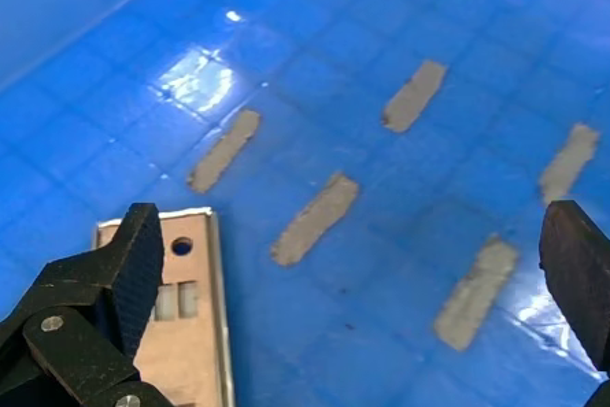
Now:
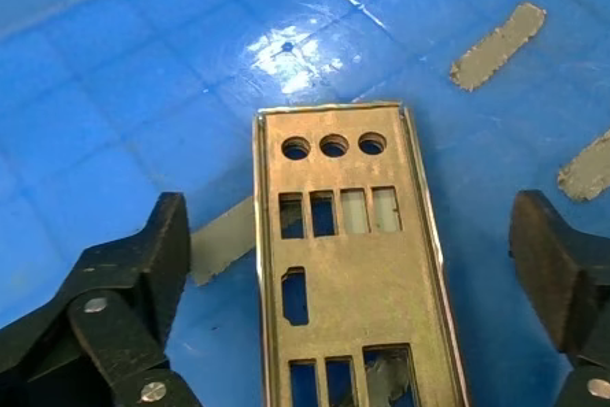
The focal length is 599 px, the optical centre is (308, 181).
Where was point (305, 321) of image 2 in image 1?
out of view
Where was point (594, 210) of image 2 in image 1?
[298, 270]
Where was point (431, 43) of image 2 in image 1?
[172, 158]
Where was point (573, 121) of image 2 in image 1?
[282, 201]
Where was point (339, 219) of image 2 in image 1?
hidden
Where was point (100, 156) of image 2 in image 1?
out of view
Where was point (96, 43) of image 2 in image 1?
out of view
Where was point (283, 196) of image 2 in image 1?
hidden
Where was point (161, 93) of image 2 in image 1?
out of view
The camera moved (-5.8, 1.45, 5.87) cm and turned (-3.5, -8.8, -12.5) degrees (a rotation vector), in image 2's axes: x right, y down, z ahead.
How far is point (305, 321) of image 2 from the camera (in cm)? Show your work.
In image 1: out of view, so can't triangulate
Estimated depth ≈ 15.9 cm
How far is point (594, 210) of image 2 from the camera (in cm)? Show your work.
In image 1: (298, 270)
Lens distortion: small
Corrected for the turn = (298, 270) rotated by (3.5, 8.8, 12.5) degrees = (374, 239)
Shift in x = 374 - 594 = -220 px
Pixels from centre = 374 - 308 = 66 px
Depth = (focal length * move right - pixels from centre * move ahead) / shift = (599 * (-5.8) - 66 * 5.87) / (-220) = (-3474.2 - 387.42) / (-220) = -3861.62 / (-220) = 17.6 cm
